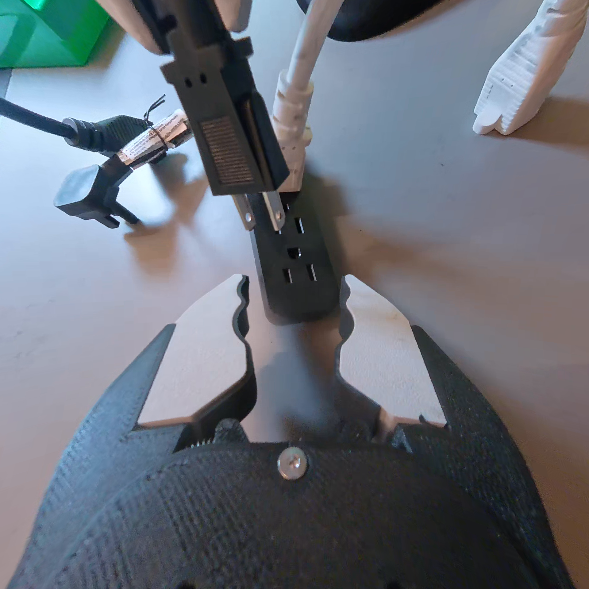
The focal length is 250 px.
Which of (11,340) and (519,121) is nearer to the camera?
(519,121)

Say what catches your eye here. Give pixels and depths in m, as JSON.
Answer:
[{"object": "black power strip", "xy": [298, 280], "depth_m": 0.135}, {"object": "white connector", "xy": [522, 70], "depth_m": 0.117}, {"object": "grey table", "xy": [446, 255], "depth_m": 0.139}, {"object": "black plug", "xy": [229, 127], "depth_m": 0.068}, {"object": "white plug", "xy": [291, 121], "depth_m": 0.107}, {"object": "green bin", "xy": [48, 32], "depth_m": 0.246}]

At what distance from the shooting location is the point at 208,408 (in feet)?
0.21

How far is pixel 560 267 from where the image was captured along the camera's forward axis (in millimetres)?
124

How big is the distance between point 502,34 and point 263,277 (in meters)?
0.22

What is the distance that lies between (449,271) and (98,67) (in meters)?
0.41

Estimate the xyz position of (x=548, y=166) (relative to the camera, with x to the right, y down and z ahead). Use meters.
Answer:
(0.140, -0.070, 0.136)

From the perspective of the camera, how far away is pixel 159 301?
0.18 metres

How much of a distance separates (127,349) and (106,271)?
7.1 centimetres

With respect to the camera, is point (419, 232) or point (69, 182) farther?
point (69, 182)

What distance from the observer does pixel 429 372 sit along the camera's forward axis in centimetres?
7.4

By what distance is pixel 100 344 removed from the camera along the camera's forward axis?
7.39 inches

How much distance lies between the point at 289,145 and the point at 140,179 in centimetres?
16.8

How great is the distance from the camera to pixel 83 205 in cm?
16.8

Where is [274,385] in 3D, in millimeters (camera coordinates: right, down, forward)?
(-12, 54, 147)

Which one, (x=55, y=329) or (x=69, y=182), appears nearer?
(x=69, y=182)

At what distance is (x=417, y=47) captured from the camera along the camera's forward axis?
0.572 feet

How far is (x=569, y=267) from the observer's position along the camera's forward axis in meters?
0.12
